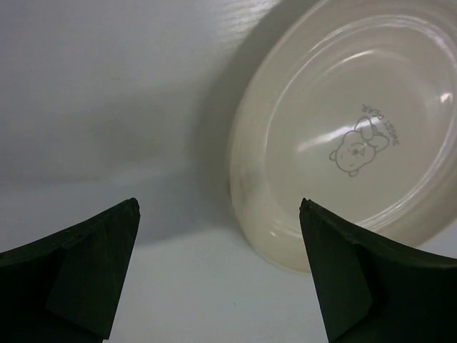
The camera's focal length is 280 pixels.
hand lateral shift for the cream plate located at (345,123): Right 80 mm.
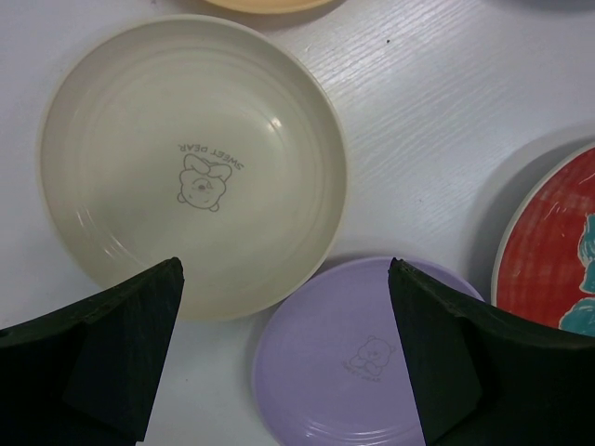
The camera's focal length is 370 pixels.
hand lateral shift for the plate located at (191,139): Left 67 mm.
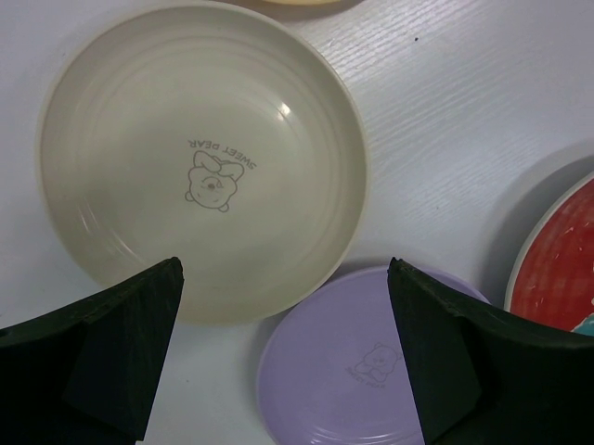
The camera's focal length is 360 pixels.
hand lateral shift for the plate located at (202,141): Left 55 mm.
